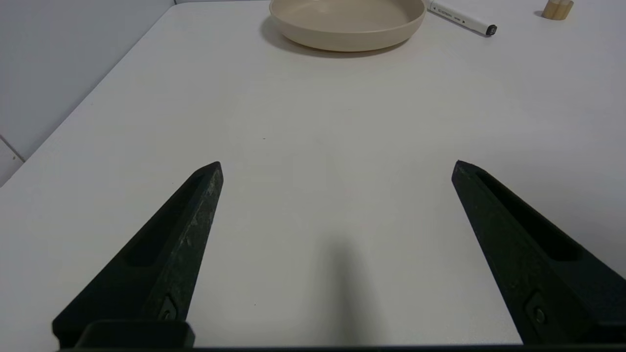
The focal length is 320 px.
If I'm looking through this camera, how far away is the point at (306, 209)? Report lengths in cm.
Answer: From the viewpoint of this photo, the point at (306, 209) is 23.3 centimeters away.
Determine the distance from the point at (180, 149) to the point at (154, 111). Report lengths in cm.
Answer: The Euclidean distance from the point at (180, 149) to the point at (154, 111) measures 7.4 centimeters.
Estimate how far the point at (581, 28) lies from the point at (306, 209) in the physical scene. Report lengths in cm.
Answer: The distance from the point at (306, 209) to the point at (581, 28) is 48.1 centimeters.
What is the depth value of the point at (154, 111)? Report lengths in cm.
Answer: The scene depth at the point at (154, 111) is 32.6 centimeters.
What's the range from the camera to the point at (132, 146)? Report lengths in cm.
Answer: The scene depth at the point at (132, 146) is 28.9 centimeters.
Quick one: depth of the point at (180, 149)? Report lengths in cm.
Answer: The scene depth at the point at (180, 149) is 28.5 centimeters.
